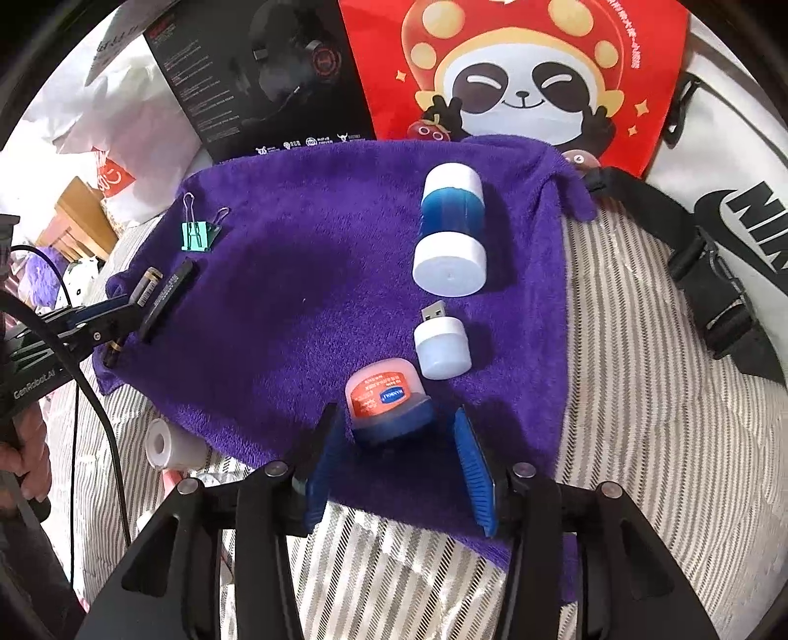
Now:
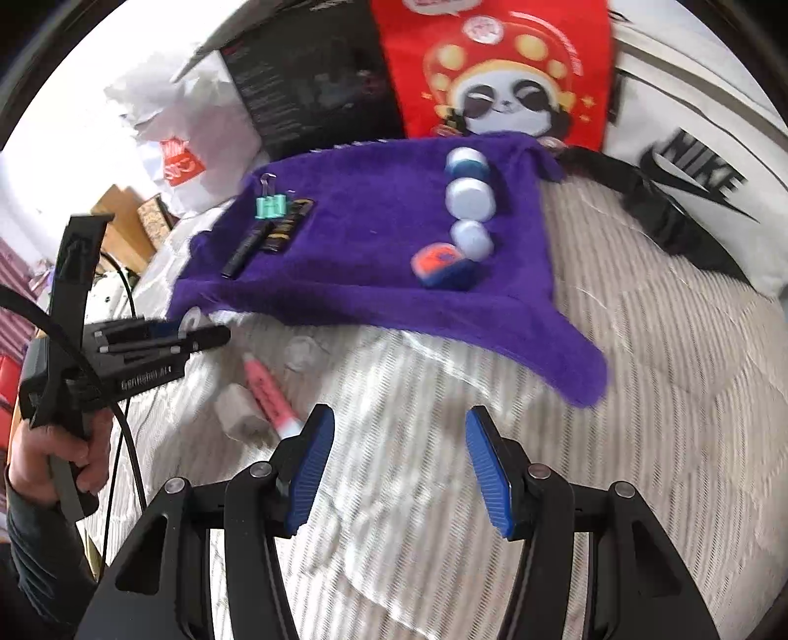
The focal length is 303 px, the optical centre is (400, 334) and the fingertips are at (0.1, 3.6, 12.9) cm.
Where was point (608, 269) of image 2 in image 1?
[640, 391]
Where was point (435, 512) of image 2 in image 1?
out of view
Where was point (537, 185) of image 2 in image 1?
[557, 231]
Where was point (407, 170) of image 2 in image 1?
[368, 189]
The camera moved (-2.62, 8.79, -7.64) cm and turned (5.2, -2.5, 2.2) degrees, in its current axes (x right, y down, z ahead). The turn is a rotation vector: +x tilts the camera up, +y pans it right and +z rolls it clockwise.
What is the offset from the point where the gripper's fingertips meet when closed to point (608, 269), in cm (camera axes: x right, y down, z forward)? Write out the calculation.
Match in image 1: (640, 391)
Lens distortion: too large to triangulate
Depth ≈ 19.3 cm
Right of the camera ≈ 16.3 cm
Down from the camera ≈ -5.1 cm
From the fingertips = (right, down, depth) - fingertips = (16.3, -5.1, 19.3) - (0.1, 3.6, 12.9) = (16.2, -8.7, 6.4) cm
Would closing now pinch that exact spot? no
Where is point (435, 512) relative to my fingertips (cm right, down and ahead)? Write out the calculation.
Match in image 1: out of view, so can't triangulate
Depth ≈ 14.3 cm
Right of the camera ≈ 1.9 cm
Down from the camera ≈ 9.6 cm
From the fingertips = (right, down, depth) - fingertips = (1.9, 9.6, 14.3) - (0.1, 3.6, 12.9) = (1.8, 6.0, 1.4) cm
Would closing now pinch that exact spot? no
